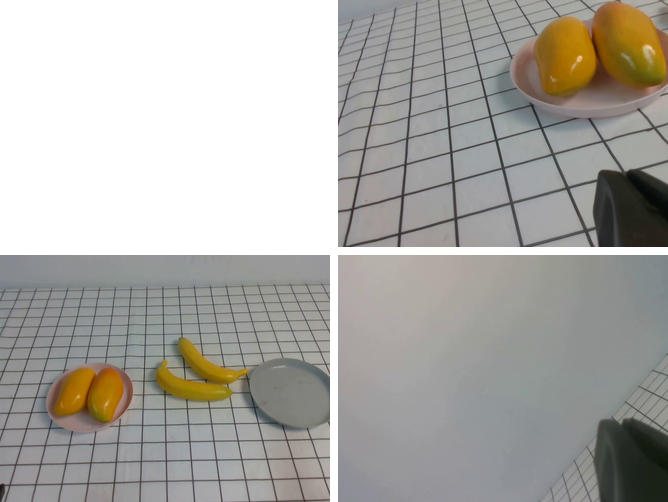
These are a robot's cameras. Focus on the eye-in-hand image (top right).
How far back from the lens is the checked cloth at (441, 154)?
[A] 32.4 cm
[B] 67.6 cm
A
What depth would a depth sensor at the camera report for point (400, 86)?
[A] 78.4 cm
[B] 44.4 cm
B
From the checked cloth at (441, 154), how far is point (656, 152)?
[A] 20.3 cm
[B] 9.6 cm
A
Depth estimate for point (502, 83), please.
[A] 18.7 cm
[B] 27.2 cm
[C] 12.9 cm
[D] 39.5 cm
D
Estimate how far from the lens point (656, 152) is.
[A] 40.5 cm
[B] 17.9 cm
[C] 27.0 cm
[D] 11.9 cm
C
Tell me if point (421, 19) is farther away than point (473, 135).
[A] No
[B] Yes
B
